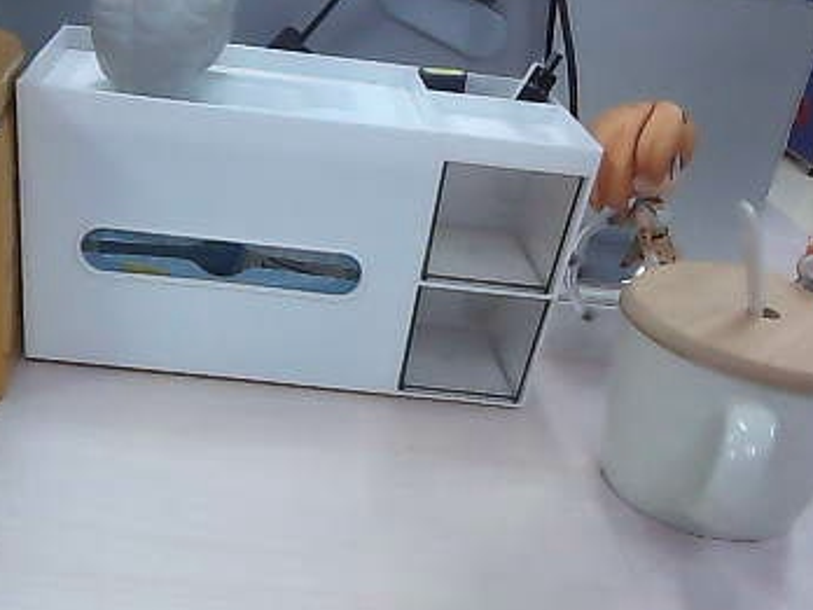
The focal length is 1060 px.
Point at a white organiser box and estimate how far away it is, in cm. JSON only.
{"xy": [402, 213], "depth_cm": 44.2}
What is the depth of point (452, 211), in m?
0.446
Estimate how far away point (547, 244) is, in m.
0.454
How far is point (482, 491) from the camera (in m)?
0.429
